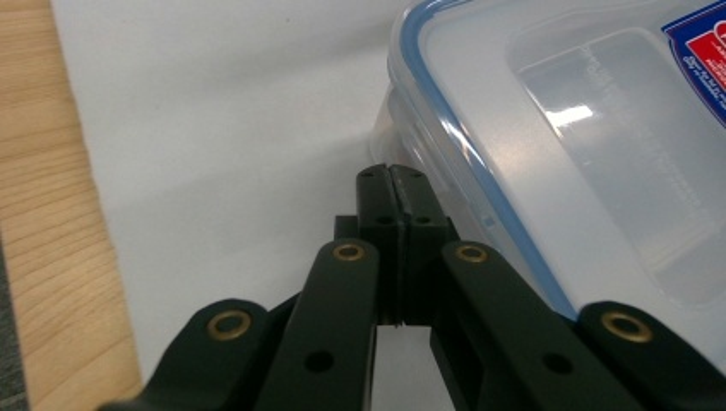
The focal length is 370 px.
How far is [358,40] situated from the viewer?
171 mm

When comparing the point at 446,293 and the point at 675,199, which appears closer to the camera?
the point at 446,293

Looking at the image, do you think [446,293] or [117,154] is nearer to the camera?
[446,293]

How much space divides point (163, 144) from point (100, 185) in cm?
2.6

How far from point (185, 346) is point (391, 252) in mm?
45

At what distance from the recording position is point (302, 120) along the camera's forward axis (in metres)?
0.154

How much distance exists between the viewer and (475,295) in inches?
2.59

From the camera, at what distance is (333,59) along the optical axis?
0.542ft

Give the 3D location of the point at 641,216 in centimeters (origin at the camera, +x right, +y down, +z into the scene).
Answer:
(13.0, 0.5, 17.2)

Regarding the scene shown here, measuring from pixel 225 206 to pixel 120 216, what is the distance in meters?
0.036

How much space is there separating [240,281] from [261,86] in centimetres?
8.0

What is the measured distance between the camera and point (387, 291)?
0.284 feet

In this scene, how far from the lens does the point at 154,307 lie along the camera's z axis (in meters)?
0.125

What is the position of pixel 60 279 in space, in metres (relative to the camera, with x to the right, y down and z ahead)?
(-0.105, 0.026, 0.128)

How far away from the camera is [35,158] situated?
0.138 metres

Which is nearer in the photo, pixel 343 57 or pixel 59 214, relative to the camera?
pixel 59 214

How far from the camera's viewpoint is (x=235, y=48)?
158 mm
